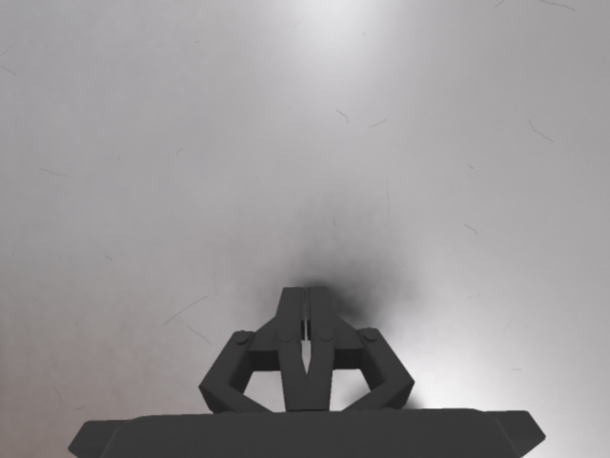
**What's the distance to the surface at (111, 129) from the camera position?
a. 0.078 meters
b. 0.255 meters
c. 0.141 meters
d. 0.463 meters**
c

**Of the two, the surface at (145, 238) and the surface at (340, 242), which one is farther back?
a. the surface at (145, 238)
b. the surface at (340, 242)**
a

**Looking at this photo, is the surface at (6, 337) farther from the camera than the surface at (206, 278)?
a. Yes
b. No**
a

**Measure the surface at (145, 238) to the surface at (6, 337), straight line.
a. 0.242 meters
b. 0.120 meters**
b

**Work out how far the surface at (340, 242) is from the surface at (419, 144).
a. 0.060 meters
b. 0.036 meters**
a

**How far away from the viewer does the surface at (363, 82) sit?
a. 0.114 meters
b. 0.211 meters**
a

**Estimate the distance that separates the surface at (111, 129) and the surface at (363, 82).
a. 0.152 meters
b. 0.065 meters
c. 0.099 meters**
a

